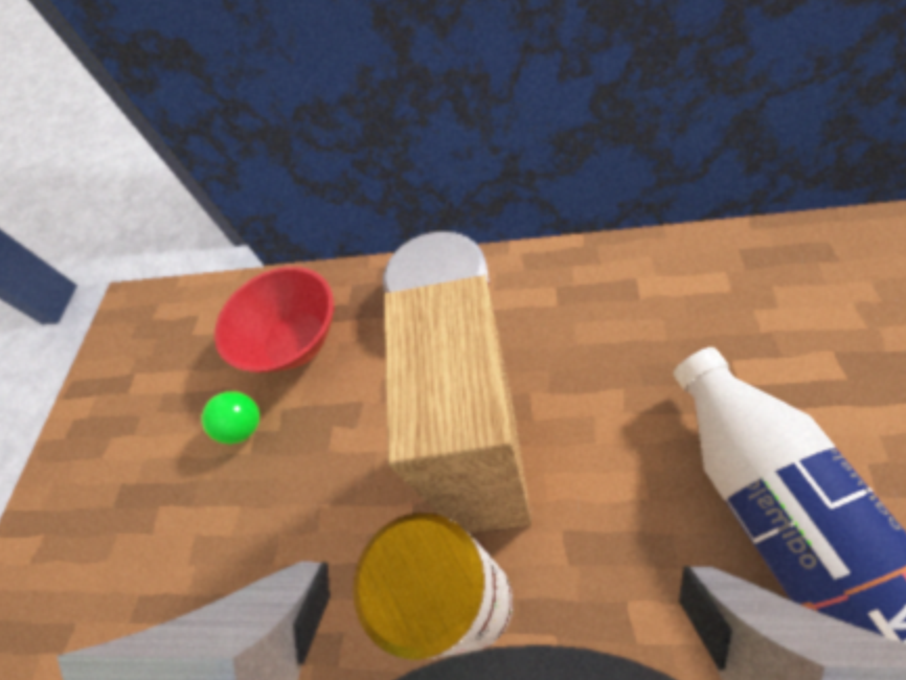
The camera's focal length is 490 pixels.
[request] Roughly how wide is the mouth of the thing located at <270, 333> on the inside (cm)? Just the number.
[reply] 9.2
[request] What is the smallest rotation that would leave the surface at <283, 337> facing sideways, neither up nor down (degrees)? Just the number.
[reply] 90
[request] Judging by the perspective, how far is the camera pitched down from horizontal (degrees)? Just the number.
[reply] 56
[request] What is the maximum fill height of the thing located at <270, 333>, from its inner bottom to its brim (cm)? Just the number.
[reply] 3.4
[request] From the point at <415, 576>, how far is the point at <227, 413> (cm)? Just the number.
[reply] 23.3
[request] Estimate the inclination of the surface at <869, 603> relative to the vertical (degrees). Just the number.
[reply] 61
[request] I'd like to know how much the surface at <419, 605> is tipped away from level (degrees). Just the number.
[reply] 0
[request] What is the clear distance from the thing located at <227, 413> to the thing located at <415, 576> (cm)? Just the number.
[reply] 17.6
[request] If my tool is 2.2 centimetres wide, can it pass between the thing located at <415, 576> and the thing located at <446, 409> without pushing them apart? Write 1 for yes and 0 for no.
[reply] 0
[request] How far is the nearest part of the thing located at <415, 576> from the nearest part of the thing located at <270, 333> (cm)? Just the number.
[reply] 17.7
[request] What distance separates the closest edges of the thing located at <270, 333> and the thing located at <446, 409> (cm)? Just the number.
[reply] 10.7
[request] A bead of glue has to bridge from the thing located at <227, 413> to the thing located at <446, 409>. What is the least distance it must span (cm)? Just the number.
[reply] 14.6
